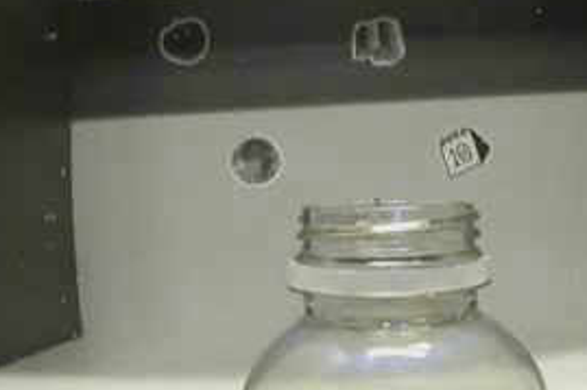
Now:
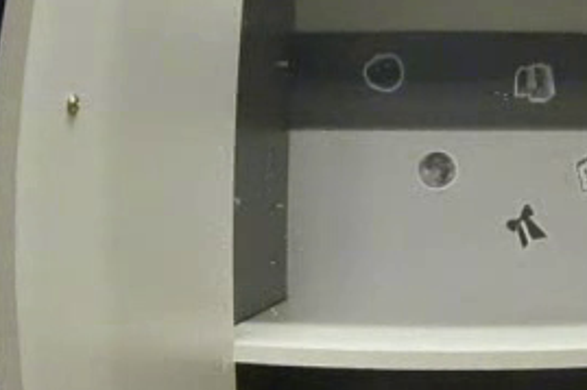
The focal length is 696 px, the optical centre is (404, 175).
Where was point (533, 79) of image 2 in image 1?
[376, 37]
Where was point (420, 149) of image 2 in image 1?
[233, 135]
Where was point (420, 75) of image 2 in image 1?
[229, 41]
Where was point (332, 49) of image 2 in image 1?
[121, 16]
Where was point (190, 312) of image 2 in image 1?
out of view
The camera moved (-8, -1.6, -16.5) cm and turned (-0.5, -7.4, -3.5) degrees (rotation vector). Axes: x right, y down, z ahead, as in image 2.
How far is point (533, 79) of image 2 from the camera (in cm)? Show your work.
Same point in image 1: (376, 37)
Lens distortion: too large to triangulate
Depth ~ 71.5 cm
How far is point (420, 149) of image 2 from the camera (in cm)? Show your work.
Same point in image 1: (233, 135)
Lens distortion: too large to triangulate
Depth ~ 71.6 cm
